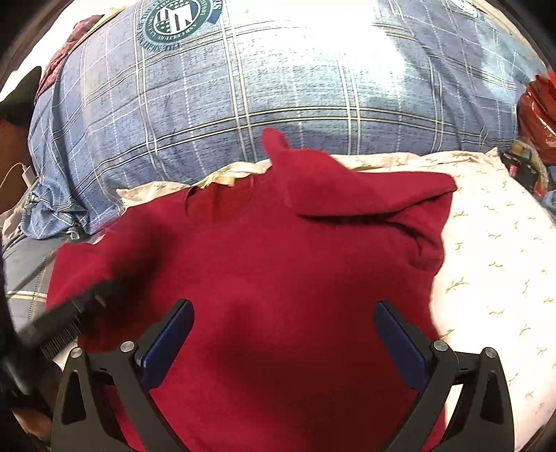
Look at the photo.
### If you measured from the camera, how much farther would point (368, 276) be than point (294, 349)?
1.0 inches

### what depth is point (399, 164) at
Options: 11.0 inches | 34.0 inches | 6.2 inches | 19.3 inches
11.0 inches

### what's the real distance point (428, 226) to point (294, 349)
Options: 5.6 inches | 11.6 inches
5.6 inches

### Could you estimate how far point (275, 229) is from the camera?
Options: 8.4 inches | 3.9 inches
8.4 inches

### Tell me how far into the scene point (280, 116) sits, measured from the camera.
Options: 19.5 inches | 10.6 inches | 5.8 inches | 3.2 inches
10.6 inches

### how about point (428, 226), is it farther than 2 inches from the camera
Options: No | Yes
Yes

